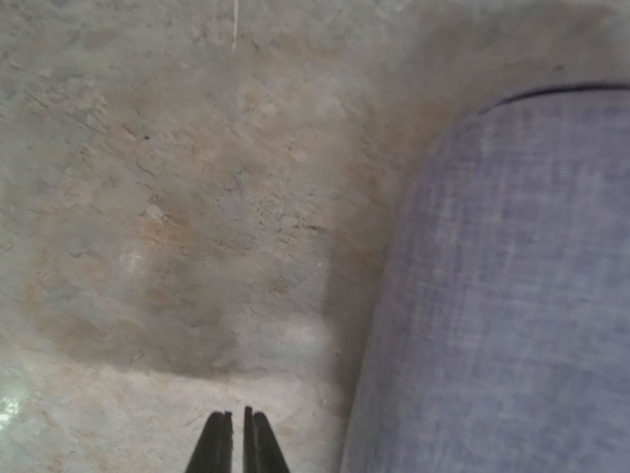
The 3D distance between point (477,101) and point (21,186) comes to 107 mm.
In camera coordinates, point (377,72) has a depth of 81 mm.
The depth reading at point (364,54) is 79 mm.
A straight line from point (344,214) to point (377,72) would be 31 mm long.
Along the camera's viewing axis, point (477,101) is 87 mm out.
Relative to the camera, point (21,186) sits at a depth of 74 mm.
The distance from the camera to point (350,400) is 115 mm.
